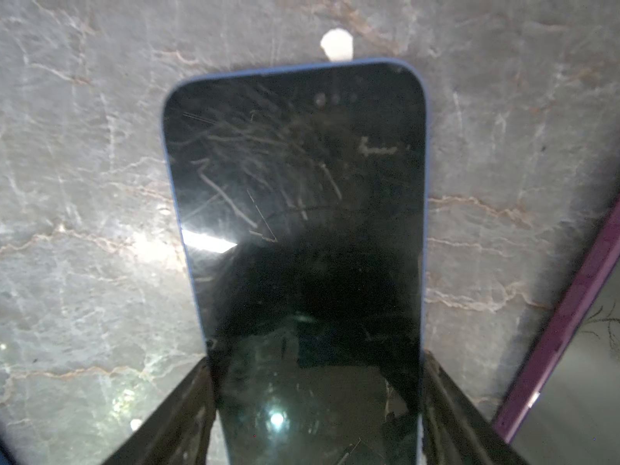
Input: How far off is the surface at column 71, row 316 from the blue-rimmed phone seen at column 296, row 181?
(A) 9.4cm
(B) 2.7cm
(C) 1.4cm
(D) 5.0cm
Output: (A) 9.4cm
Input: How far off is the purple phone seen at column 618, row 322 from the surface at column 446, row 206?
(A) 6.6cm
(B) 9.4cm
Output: (A) 6.6cm
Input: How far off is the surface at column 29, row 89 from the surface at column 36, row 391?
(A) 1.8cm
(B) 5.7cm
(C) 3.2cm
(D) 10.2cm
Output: (D) 10.2cm
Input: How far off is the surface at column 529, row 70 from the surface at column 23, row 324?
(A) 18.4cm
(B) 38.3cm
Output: (A) 18.4cm
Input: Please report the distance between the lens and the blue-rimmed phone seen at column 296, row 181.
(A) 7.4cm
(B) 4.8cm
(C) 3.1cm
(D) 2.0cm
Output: (A) 7.4cm
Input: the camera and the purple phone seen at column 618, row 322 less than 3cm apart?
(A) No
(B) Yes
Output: (A) No
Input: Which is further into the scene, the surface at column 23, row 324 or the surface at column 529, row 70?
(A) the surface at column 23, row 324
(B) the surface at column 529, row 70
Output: (A) the surface at column 23, row 324
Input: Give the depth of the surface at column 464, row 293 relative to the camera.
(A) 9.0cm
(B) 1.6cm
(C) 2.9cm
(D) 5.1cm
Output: (A) 9.0cm
